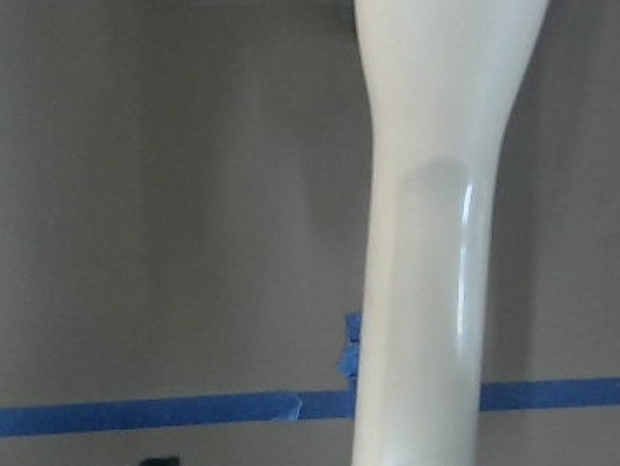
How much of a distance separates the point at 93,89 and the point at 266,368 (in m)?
0.091

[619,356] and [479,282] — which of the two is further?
[619,356]

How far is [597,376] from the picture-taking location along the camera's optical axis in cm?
22.6

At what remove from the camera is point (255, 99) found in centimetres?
19.4

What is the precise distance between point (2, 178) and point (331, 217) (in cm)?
8.6

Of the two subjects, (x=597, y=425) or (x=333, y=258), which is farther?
(x=597, y=425)

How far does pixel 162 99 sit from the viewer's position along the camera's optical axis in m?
0.194

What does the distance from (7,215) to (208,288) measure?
56 millimetres

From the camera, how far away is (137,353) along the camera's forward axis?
0.223 m

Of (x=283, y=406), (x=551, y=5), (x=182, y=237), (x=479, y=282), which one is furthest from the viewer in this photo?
(x=283, y=406)

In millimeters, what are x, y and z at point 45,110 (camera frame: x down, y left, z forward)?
(-31, 66, 195)

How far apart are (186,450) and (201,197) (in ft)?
0.267

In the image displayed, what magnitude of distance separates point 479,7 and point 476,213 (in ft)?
0.128

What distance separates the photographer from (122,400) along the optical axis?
0.229 m

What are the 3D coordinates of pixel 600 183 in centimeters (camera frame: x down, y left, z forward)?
(-1.3, -7.8, 20.3)

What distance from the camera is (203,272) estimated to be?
21.3 centimetres

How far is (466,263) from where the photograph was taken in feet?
0.486

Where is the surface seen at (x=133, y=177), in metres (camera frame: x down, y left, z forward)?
(-0.015, 0.046, 0.202)

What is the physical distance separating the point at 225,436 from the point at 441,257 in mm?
116

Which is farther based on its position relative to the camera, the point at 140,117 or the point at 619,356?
the point at 619,356

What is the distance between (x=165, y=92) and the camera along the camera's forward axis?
0.635 ft

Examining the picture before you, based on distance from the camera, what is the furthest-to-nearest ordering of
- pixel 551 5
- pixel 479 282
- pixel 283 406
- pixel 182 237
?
pixel 283 406 → pixel 182 237 → pixel 551 5 → pixel 479 282

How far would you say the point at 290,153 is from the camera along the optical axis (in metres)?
0.200
